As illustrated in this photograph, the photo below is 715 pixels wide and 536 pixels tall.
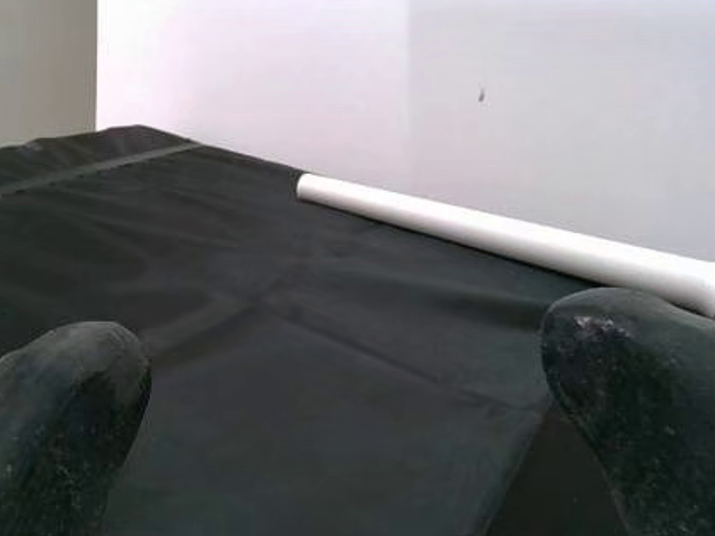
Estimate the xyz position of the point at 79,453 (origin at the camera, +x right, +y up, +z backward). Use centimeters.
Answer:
(-3.0, -2.0, -7.2)

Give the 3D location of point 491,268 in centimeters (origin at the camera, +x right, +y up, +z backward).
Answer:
(11.3, 0.0, -60.6)

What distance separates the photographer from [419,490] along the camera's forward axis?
33.3 centimetres

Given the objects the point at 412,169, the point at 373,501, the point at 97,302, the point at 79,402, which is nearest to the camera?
the point at 79,402

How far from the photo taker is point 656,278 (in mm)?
586

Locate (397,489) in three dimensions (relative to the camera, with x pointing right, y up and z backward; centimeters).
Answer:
(1.9, -10.5, -33.2)

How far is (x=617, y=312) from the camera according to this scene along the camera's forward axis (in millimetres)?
89

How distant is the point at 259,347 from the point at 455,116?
1.165 feet

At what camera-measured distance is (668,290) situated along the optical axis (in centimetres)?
58.4

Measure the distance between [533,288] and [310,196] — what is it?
0.261 m

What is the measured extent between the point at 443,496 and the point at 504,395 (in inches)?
4.18

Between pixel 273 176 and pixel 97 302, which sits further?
pixel 273 176

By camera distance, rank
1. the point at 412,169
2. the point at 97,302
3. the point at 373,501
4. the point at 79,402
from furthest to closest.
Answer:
the point at 412,169
the point at 97,302
the point at 373,501
the point at 79,402

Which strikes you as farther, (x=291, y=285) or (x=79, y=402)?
(x=291, y=285)

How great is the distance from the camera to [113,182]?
72.0 centimetres

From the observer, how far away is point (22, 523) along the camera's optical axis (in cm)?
6.2

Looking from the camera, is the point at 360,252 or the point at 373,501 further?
the point at 360,252

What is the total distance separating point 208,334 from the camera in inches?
17.15

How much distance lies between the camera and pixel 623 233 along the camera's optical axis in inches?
24.81

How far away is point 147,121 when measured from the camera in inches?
34.46

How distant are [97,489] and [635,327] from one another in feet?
0.219

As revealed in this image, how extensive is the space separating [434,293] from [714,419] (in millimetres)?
471
